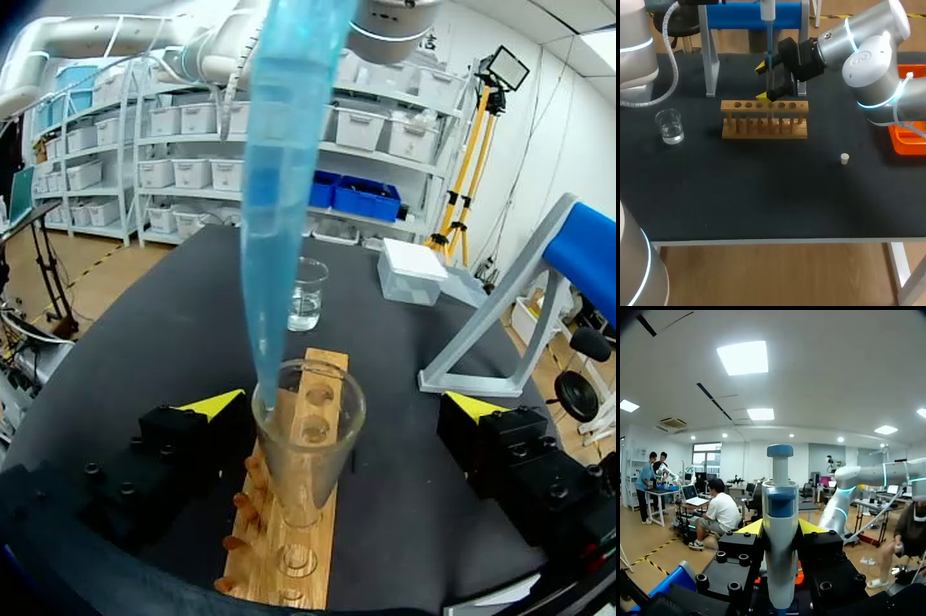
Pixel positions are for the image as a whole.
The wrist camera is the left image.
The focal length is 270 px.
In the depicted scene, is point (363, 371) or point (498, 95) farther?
point (498, 95)

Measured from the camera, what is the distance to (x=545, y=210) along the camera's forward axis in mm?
1722

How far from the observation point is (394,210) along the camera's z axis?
154.0 centimetres

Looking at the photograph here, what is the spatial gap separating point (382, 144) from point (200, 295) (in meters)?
1.550

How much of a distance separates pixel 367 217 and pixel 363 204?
8.9 centimetres

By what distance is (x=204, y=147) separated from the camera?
1.969 m

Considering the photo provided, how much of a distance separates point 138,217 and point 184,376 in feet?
7.630

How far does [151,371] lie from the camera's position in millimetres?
282

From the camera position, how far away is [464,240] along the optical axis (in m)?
1.686

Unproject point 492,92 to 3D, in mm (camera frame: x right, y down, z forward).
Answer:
(1085, -1365, 973)

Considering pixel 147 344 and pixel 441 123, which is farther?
pixel 441 123

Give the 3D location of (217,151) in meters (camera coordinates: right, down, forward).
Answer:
(-0.827, -1.320, 1.972)

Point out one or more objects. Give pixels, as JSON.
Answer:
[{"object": "test tube", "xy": [307, 430]}]

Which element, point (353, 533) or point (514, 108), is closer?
point (353, 533)

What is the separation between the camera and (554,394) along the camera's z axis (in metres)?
1.167

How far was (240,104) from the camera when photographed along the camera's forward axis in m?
1.352

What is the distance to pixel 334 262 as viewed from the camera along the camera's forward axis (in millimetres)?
548

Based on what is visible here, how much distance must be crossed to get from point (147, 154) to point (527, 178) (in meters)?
3.569
